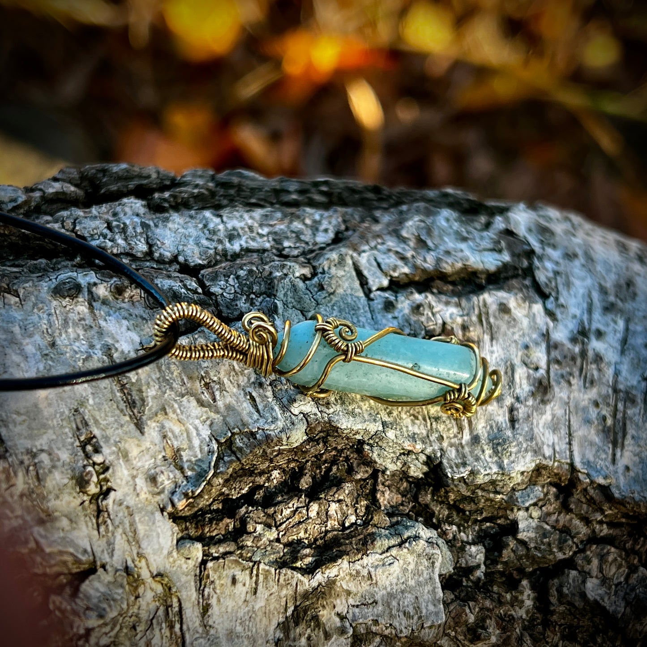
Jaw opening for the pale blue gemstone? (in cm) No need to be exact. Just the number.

1

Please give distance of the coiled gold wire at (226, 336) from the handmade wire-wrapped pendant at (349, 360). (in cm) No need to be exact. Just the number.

2

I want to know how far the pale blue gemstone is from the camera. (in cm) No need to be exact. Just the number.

15

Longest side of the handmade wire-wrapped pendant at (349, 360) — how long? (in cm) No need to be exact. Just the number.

6

